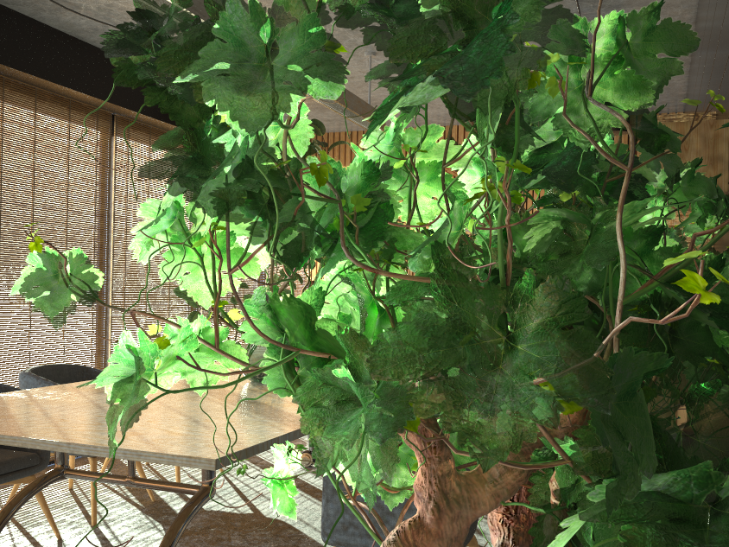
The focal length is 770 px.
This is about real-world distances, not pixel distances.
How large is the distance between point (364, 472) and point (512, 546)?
319mm

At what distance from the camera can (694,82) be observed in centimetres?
548

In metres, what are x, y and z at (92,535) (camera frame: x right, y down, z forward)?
(-1.63, 1.57, 4.57)

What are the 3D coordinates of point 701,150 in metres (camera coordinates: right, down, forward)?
(1.12, -0.41, 2.54)

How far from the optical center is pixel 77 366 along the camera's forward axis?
5.48 meters

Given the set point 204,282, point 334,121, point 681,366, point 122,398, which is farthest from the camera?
point 334,121

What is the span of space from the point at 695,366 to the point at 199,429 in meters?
2.71

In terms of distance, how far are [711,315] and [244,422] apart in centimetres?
290

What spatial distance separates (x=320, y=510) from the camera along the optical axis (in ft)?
17.0

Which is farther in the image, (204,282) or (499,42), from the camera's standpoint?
(204,282)

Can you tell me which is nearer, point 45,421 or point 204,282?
point 204,282

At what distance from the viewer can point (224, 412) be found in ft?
11.5

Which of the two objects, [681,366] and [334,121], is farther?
[334,121]

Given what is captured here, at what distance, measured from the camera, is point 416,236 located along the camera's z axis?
725 millimetres

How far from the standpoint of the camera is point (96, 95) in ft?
21.2

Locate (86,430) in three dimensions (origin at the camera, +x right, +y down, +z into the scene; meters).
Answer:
(-1.09, 0.62, 3.00)

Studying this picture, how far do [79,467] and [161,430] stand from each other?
3.70m

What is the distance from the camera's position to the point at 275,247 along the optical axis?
59cm

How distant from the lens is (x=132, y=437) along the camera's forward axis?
2.88 metres

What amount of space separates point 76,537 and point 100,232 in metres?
3.10

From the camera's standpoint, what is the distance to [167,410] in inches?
139

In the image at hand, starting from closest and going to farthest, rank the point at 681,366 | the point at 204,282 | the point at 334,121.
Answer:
the point at 681,366 < the point at 204,282 < the point at 334,121

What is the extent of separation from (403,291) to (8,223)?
5955mm
